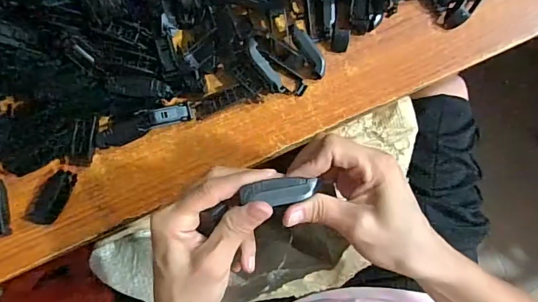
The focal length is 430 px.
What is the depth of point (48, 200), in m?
0.377
